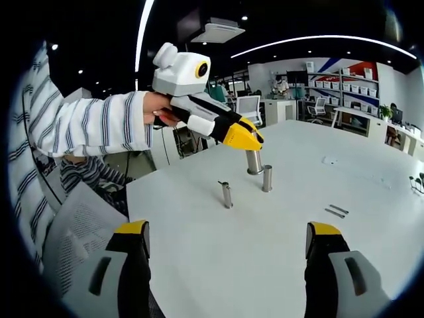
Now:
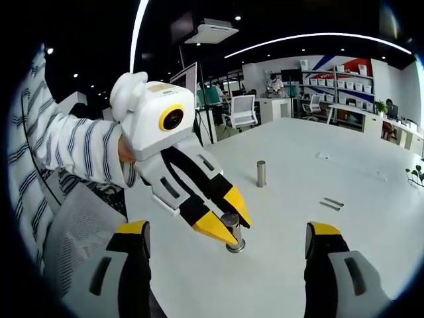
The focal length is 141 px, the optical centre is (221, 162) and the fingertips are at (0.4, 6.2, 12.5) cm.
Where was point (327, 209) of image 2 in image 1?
[332, 216]
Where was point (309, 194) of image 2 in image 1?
[314, 199]
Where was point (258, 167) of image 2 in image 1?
[265, 171]
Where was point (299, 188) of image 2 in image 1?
[305, 193]
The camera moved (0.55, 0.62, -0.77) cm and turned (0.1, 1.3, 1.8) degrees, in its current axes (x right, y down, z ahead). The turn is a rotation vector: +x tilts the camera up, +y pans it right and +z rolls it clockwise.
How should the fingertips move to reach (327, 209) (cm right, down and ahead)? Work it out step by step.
In image 1: (332, 216)
Lens distortion: too large to triangulate
Estimated depth ~ 21.9 cm
Right of the camera ~ 22.0 cm
Down from the camera ~ 9.9 cm
Offset = (right, down, depth) - fingertips = (22.0, 9.9, 21.9) - (0.4, 6.2, 12.5) = (21.6, 3.7, 9.4) cm
Would the fingertips close on that exact spot? no
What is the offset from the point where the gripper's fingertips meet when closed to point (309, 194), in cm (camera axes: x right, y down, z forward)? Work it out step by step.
In image 1: (314, 199)
Lens distortion: too large to triangulate
Estimated depth ~ 27.2 cm
Right of the camera ~ 20.3 cm
Down from the camera ~ 7.4 cm
Offset = (right, down, depth) - fingertips = (20.3, 7.4, 27.2) - (0.4, 6.2, 12.5) = (19.9, 1.2, 14.7) cm
Would the fingertips close on that exact spot? no
